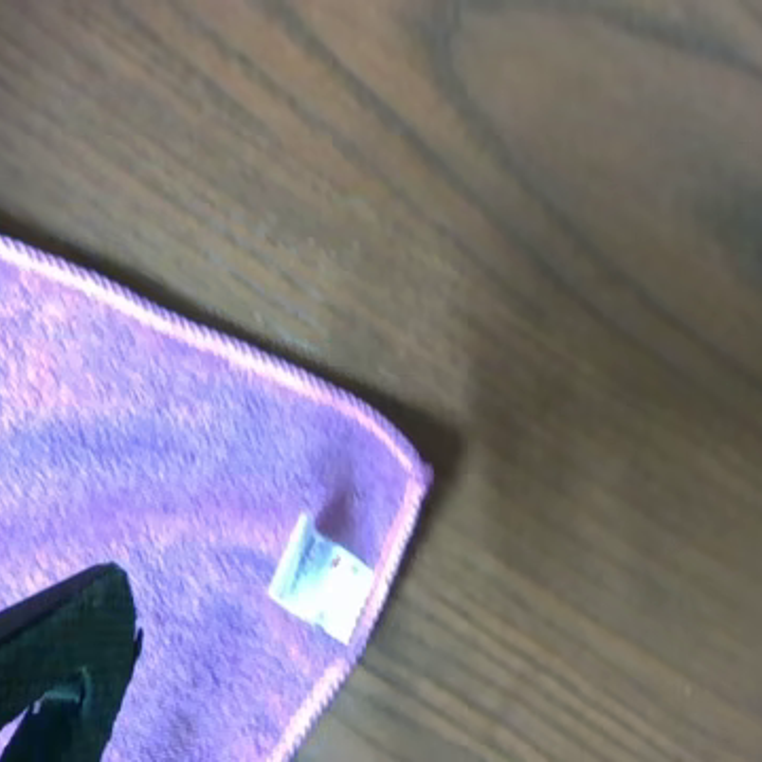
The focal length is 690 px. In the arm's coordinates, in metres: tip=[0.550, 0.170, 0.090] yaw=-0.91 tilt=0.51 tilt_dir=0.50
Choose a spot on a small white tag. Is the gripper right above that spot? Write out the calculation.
Small white tag: pixel (320, 576)
Where the gripper would land: (433, 529)
Gap right in the image ≈ -0.030 m
Gap up in the image ≈ -0.012 m
Image right, in the arm's axes = (cos(yaw), sin(yaw)) = (cos(-0.91), sin(-0.91)) = (0.614, -0.790)
Image up, in the arm's axes = (-sin(yaw), cos(yaw)) = (0.790, 0.614)
Move = gap right × image right + gap up × image up = -0.030 × (0.614, -0.790) + (-0.012) × (0.790, 0.614) = (-0.028, 0.016) m
Goal = tip + move = (0.550, 0.170) + (-0.028, 0.016) = (0.522, 0.186) m
Distance to move = √((-0.028)² + 0.016²) = 0.032 m
Lined up (within 0.02 m)? 0.032 ≥ 0.02, so no
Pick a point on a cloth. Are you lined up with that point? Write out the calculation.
Cloth: pixel (45, 466)
Where the gripper would land: (433, 529)
Gap right in the image ≈ -0.103 m
Gap up in the image ≈ 0.018 m
Image right, in the arm's axes = (cos(yaw), sin(yaw)) = (cos(-0.91), sin(-0.91)) = (0.614, -0.790)
Image up, in the arm's axes = (-sin(yaw), cos(yaw)) = (0.790, 0.614)
Move = gap right × image right + gap up × image up = -0.103 × (0.614, -0.790) + 0.018 × (0.790, 0.614) = (-0.049, 0.092) m
Goal = tip + move = (0.550, 0.170) + (-0.049, 0.092) = (0.501, 0.262) m
Distance to move = √((-0.049)² + 0.092²) = 0.104 m
Lined up (within 0.02 m)? 0.104 ≥ 0.02, so no
